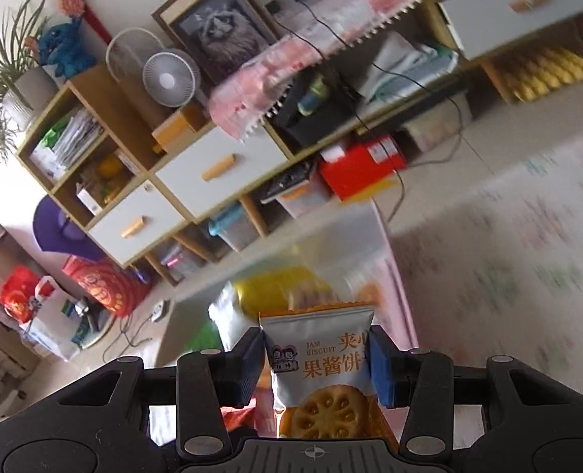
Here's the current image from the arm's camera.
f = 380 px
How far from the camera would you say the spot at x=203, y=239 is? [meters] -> The depth of the spot at x=203, y=239 is 1.238 m.
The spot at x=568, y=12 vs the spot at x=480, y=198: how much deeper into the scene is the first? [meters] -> The spot at x=568, y=12 sits deeper in the scene than the spot at x=480, y=198, by 0.345 m.
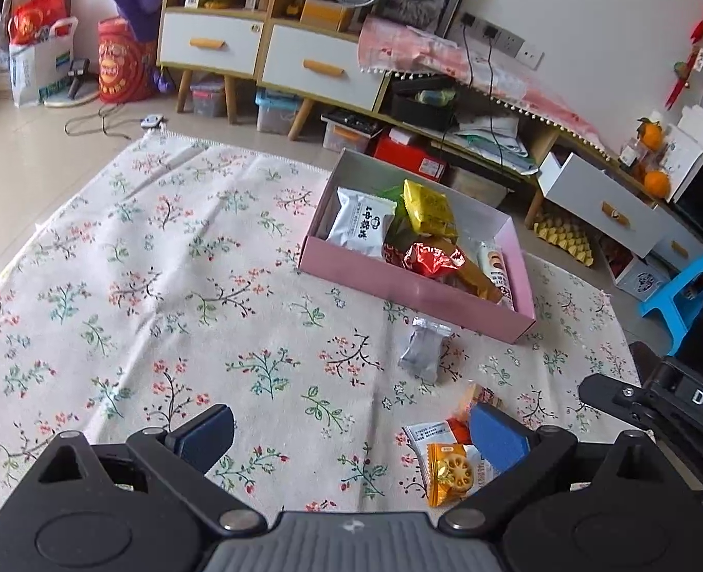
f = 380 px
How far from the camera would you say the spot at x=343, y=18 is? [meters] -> The depth of the spot at x=343, y=18 is 0.857 m.
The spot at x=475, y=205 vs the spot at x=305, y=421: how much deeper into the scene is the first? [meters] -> The spot at x=475, y=205 sits deeper in the scene than the spot at x=305, y=421, by 0.216 m.
